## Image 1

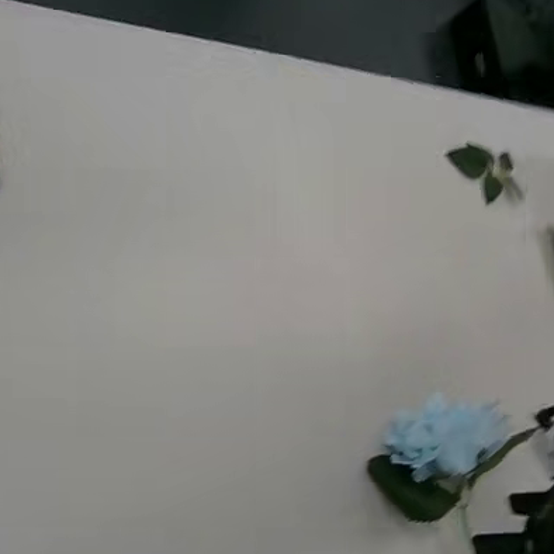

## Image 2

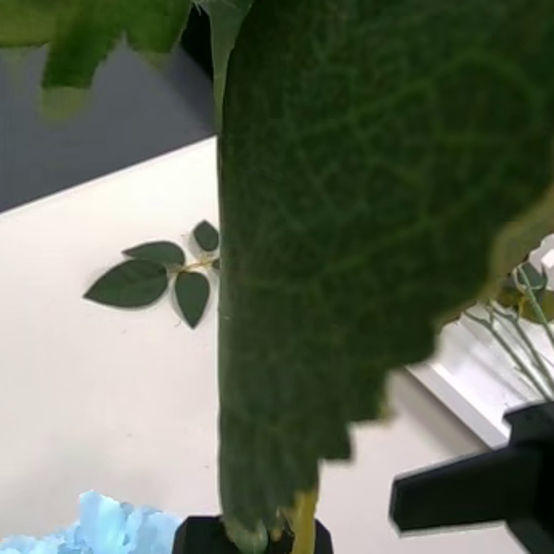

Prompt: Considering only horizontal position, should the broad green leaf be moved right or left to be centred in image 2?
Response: right

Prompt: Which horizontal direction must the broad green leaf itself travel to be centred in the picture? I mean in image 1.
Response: left

